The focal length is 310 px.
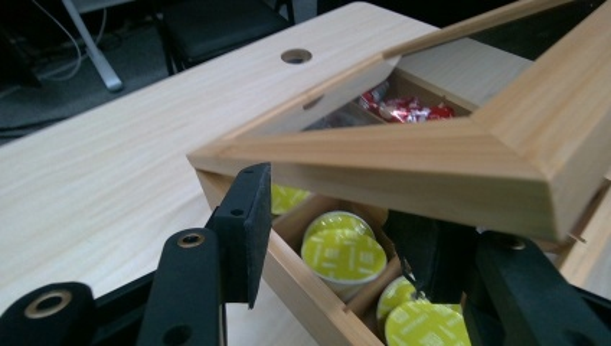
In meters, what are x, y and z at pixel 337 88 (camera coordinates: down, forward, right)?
(-0.081, 0.300, 0.031)

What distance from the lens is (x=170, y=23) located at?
105.1 cm

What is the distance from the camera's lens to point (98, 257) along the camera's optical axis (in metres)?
0.270

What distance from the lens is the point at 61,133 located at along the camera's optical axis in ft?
1.249

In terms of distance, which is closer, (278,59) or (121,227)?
(121,227)

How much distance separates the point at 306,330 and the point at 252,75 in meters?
0.356

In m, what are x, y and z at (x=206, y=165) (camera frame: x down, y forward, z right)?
(-0.006, 0.222, -0.070)

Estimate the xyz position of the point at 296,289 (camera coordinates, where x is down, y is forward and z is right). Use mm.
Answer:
(70, 188, -6)

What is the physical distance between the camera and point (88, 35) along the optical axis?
159.2cm

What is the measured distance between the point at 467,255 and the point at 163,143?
0.361 metres

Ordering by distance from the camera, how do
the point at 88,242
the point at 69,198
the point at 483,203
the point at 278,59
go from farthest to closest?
1. the point at 278,59
2. the point at 69,198
3. the point at 88,242
4. the point at 483,203

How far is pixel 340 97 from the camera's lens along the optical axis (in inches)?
11.66

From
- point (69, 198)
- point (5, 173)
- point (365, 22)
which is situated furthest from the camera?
point (365, 22)

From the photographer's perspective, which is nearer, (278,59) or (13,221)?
(13,221)

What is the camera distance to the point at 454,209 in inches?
2.53

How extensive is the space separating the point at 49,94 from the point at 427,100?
184.1cm

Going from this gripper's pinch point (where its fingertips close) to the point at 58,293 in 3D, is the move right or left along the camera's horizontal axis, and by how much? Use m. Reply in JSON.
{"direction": "left", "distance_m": 0.053}

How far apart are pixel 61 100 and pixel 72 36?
514 millimetres

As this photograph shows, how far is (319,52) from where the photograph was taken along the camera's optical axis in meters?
0.502

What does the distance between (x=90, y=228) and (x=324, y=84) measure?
10.20 inches

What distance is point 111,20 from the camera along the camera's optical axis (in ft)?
6.034

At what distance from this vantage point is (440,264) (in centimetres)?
7.3

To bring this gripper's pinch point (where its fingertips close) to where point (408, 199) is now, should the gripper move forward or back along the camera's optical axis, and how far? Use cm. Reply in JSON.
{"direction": "back", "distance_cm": 4.1}

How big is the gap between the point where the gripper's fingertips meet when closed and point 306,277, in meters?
0.085

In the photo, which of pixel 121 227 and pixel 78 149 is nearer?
pixel 121 227

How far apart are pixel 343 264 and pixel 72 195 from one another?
11.48 inches

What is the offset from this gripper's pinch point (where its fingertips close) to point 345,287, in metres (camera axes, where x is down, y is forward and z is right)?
(0.057, 0.063, 0.013)
